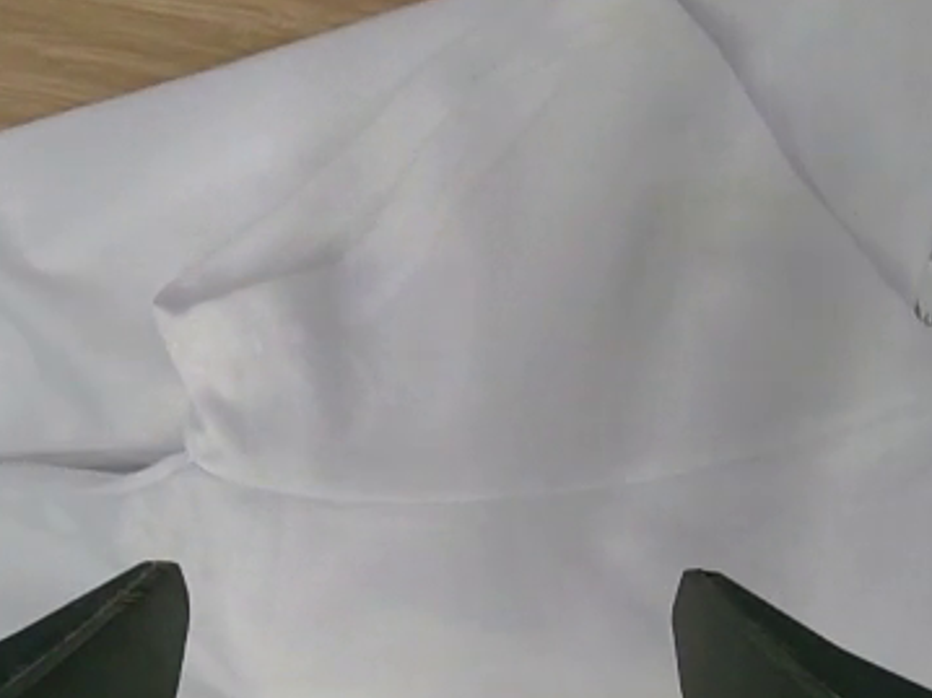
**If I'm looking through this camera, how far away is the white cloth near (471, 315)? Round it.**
Approximately 11 inches.

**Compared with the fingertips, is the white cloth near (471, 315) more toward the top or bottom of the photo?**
Top.

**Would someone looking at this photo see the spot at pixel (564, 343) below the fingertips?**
No.

